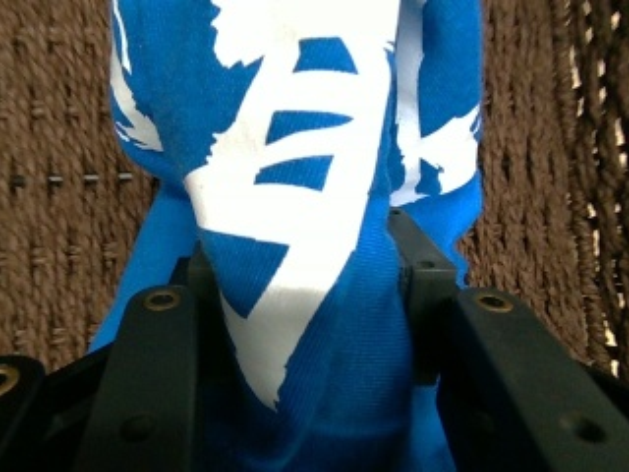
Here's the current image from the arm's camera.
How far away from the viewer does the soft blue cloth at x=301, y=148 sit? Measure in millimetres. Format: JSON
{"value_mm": 65}

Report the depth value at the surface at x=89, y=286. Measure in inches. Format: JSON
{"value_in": 5.4}

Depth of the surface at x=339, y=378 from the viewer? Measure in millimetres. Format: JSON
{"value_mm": 74}

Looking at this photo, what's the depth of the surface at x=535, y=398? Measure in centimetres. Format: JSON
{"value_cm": 5.7}

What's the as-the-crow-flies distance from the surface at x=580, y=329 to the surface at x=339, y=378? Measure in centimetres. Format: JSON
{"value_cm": 13.7}

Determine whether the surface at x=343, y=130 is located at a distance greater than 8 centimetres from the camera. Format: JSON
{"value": false}

